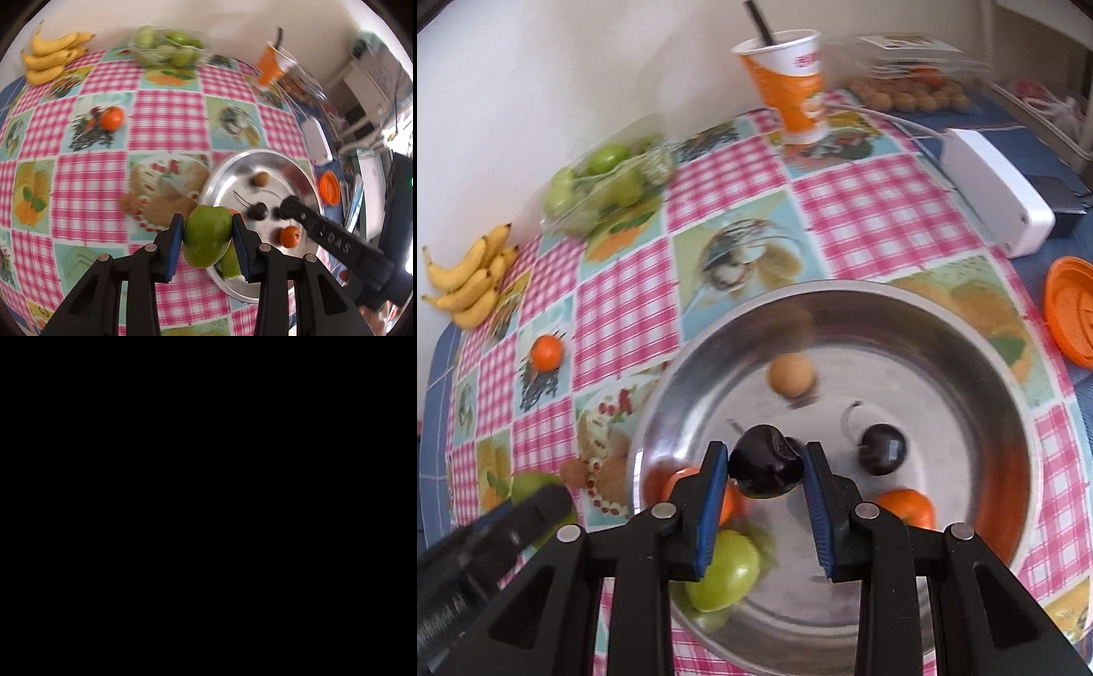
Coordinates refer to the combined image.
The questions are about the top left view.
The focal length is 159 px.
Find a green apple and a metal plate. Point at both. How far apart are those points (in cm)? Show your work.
Green apple: pixel (208, 239), depth: about 10.2 cm
Metal plate: pixel (304, 181), depth: about 24.7 cm
Difference in the image plane: about 18.1 cm
Depth difference = 24.7 - 10.2 = 14.5 cm
Total distance = sqrt(difference in the image plane^2 + depth difference^2) = sqrt(18.1^2 + 14.5^2) = 23.2 cm
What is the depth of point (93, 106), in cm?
20.2
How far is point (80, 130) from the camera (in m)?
0.185
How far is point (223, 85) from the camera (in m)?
0.297
